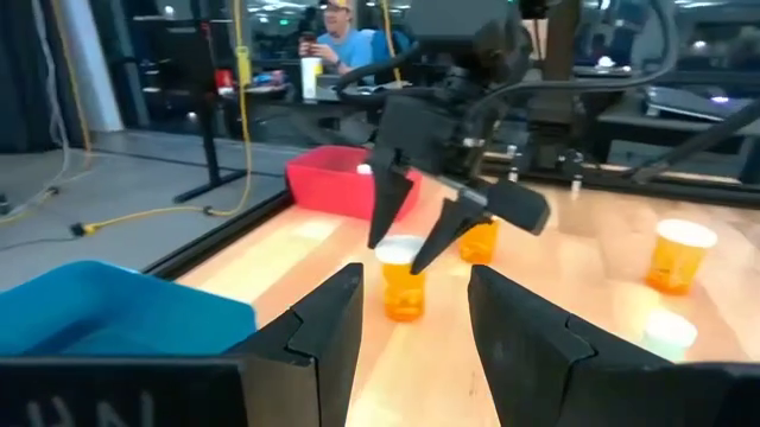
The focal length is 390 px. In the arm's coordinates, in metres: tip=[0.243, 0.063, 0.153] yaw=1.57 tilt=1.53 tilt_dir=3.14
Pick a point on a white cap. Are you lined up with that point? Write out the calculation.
White cap: at (682, 231)
Spot straight below the gripper: below the image
Offset right in the image ≈ 0.297 m
Offset up in the image ≈ 0.260 m
Image right, in the arm's axes = (cos(yaw), sin(yaw)) = (cos(1.57), sin(1.57)) = (0.001, 1.000)
Image up, in the arm's axes = (-sin(yaw), cos(yaw)) = (-1.000, 0.001)
Move = offset right × image right + offset up × image up = 0.297 × (0.001, 1.000) + 0.260 × (-1.000, 0.001) = (-0.260, 0.297) m
Goal = tip + move = (0.243, 0.063) + (-0.260, 0.297) = (-0.017, 0.360) m
Length of the move = √((-0.260)² + 0.297²) = 0.395 m
Lined up (within 0.02 m)? 0.395 ≥ 0.02, so no
